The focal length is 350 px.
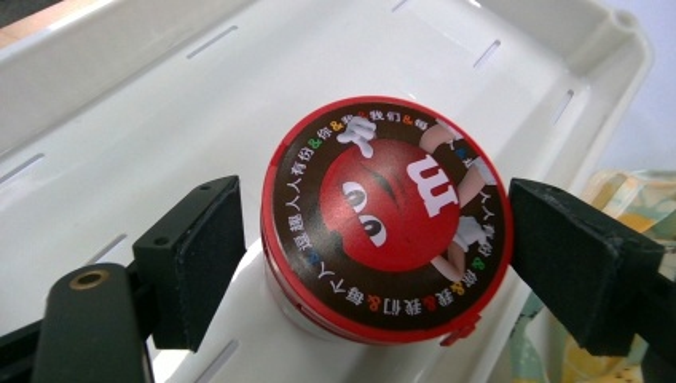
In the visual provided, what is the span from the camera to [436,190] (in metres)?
0.086

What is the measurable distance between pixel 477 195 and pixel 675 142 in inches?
8.67

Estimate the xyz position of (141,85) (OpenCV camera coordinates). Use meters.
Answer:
(-0.100, -0.054, 0.174)

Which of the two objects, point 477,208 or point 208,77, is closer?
point 477,208

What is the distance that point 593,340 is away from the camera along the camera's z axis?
6.6 centimetres

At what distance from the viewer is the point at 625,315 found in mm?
64

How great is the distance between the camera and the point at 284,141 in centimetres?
8.6

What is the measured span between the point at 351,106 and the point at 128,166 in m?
0.119

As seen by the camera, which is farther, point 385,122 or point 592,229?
point 385,122

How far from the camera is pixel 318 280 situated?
0.245 ft

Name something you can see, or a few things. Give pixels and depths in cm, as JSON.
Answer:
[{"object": "small round tub", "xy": [383, 222], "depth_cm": 8.1}]

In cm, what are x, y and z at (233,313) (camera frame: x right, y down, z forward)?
(-4.2, 4.9, 14.0)

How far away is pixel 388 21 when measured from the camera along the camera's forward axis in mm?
217

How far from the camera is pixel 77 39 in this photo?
0.144 metres

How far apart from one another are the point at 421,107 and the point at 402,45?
14.4 centimetres

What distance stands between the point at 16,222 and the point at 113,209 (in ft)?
0.119

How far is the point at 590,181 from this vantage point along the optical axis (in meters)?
0.167

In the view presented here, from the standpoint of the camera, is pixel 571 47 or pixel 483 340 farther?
pixel 571 47
